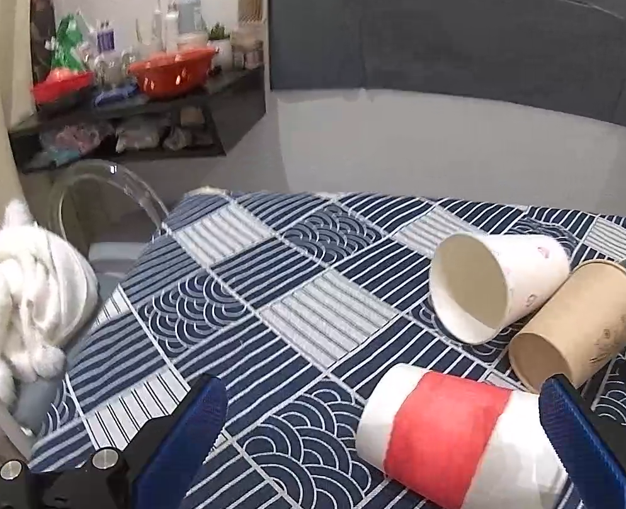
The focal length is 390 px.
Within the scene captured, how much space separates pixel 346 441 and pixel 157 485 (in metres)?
0.143

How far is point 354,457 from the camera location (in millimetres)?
185

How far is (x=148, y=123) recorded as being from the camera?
0.761 meters

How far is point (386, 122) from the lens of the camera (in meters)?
0.915

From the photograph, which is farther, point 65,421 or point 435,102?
point 435,102

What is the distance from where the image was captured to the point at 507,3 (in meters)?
0.681

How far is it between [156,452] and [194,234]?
31.3 cm

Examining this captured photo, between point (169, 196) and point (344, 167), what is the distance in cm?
56.1

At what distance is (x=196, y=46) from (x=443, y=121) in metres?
0.615

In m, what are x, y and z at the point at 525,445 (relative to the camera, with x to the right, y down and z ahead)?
(0.077, 0.072, 0.116)

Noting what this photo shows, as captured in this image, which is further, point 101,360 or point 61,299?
point 61,299

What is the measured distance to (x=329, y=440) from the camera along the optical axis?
194 mm

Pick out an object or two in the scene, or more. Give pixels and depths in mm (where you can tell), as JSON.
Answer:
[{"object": "red band", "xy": [458, 445]}, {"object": "blue patterned tablecloth", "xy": [269, 313], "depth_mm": 277}, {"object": "brown cup", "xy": [578, 332], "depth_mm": 177}]

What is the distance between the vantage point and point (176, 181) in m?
1.123

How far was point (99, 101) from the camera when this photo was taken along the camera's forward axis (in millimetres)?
710

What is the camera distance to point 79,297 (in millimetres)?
610

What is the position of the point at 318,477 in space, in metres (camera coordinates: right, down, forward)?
(-0.001, 0.114, 0.177)

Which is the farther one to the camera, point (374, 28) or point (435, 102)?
point (435, 102)
